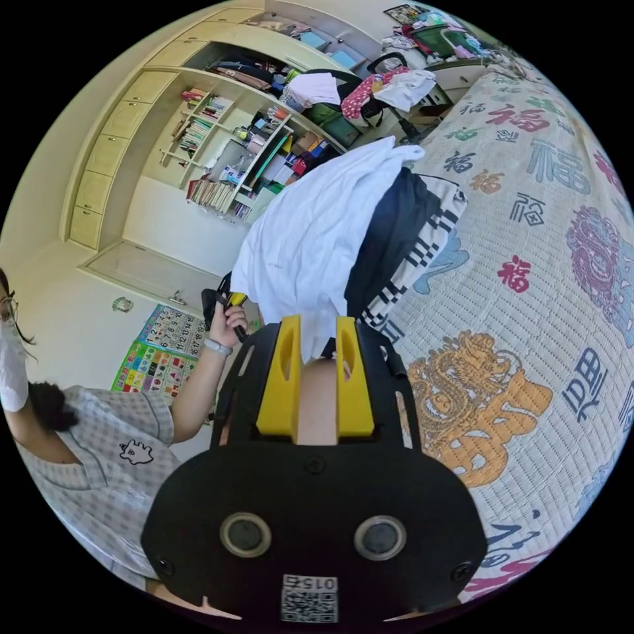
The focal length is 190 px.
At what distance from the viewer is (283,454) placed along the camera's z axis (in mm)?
47

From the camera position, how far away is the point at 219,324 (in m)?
0.401

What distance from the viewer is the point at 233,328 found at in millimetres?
420

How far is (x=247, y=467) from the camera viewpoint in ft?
0.139

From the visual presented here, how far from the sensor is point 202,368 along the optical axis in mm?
388
